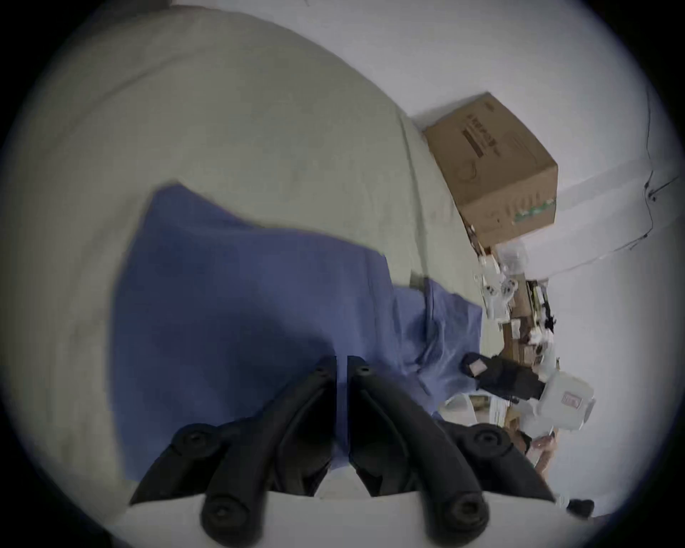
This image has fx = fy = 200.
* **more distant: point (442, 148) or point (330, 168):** point (442, 148)
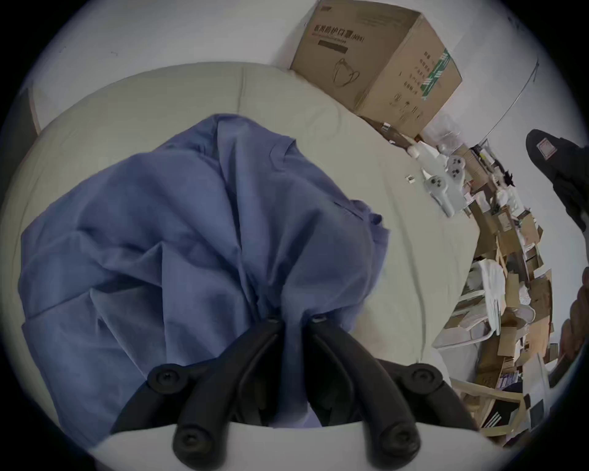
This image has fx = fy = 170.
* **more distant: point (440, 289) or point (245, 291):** point (440, 289)
